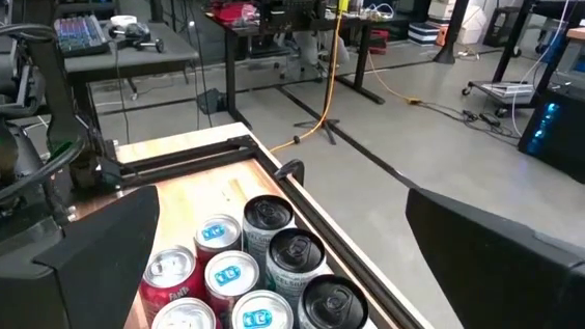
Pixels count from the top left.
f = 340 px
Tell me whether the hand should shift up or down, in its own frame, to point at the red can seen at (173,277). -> Down
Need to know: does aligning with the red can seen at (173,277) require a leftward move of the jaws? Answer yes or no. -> Yes
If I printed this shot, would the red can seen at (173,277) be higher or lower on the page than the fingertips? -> Lower
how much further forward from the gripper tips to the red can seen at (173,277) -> 16.2 cm
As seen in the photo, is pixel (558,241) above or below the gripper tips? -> Below
